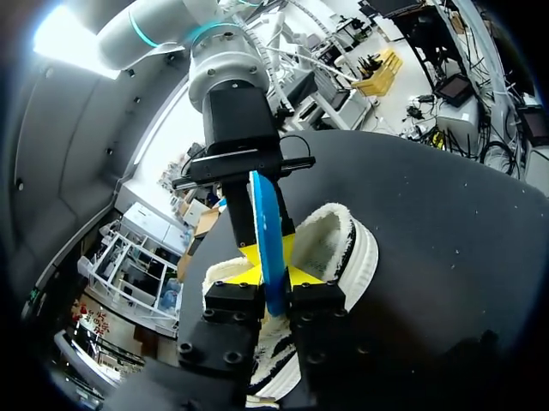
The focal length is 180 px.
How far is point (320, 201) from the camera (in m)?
0.247
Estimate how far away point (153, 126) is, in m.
3.548
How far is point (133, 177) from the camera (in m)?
3.940
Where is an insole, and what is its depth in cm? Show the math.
Pixel: (268, 227)
Endpoints: (257, 244), (281, 242)
Size in pixels = √((281 - 257)² + (244 - 242)²) = 24 px
Actual size ≈ 1.3 cm
Depth = focal length × actual size / size in pixels = 180 × 1.3 / 24 = 9.8 cm
